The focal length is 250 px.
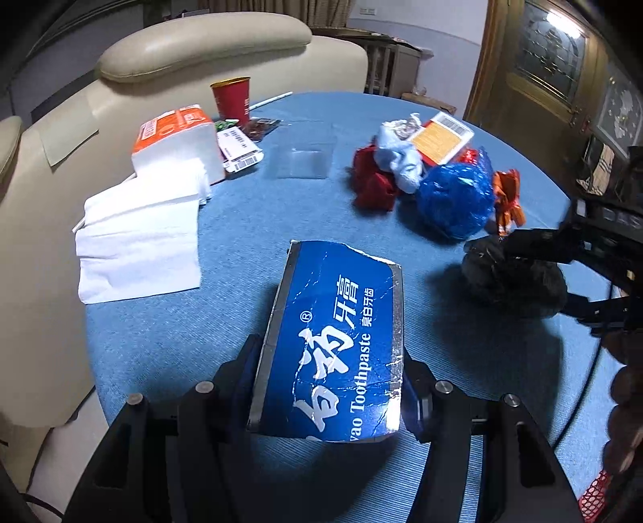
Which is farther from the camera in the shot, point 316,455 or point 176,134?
point 176,134

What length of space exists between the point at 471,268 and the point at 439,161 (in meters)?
0.117

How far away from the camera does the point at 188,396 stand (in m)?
0.067

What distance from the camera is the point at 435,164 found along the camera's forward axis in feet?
0.647

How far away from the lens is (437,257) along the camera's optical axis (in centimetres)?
18.7

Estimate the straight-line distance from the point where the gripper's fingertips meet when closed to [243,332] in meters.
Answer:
0.048

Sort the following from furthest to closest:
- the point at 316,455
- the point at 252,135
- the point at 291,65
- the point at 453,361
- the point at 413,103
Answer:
the point at 413,103 > the point at 291,65 > the point at 252,135 > the point at 453,361 > the point at 316,455

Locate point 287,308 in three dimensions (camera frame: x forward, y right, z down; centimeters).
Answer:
(9.9, -1.4, 1.3)

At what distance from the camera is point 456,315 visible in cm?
15.6

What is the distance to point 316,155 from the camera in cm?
27.4

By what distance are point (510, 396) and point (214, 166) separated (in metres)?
0.283

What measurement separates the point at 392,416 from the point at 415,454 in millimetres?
59

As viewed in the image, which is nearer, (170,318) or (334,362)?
(334,362)

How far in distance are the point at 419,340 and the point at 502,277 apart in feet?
0.227

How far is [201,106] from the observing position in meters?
0.370

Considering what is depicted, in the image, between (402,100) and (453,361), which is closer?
(453,361)

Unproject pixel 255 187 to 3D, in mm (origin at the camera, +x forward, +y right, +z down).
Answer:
(232, -66, -89)

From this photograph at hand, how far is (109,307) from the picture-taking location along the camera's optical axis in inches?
5.63

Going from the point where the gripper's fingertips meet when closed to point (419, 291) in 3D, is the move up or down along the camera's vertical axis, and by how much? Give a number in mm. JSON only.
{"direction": "up", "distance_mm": 23}

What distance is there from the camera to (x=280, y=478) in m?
0.094

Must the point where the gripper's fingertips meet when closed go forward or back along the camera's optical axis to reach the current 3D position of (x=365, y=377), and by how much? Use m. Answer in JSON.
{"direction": "back", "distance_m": 0.046}

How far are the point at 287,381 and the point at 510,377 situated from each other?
0.157 meters

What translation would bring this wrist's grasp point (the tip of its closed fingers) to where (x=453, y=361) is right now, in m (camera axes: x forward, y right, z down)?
(0.005, 0.085, 0.020)

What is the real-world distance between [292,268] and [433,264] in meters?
0.125

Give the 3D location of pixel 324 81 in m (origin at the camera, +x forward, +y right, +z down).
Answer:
(0.575, 0.010, -0.588)

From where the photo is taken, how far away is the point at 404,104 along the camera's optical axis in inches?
19.80

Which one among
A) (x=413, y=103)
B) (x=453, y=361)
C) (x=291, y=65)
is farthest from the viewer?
(x=413, y=103)
